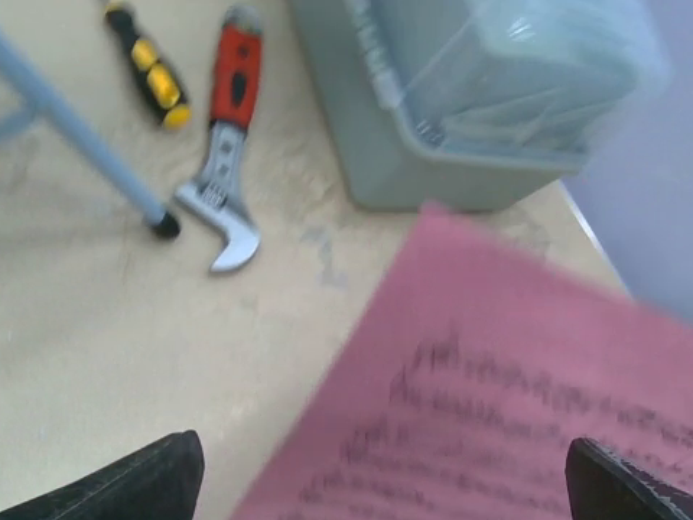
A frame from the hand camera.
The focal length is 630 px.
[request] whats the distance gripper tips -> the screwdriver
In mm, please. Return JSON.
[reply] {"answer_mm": 395}
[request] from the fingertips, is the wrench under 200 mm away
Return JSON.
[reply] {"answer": false}
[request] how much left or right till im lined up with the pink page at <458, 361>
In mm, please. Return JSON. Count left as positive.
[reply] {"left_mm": -19}
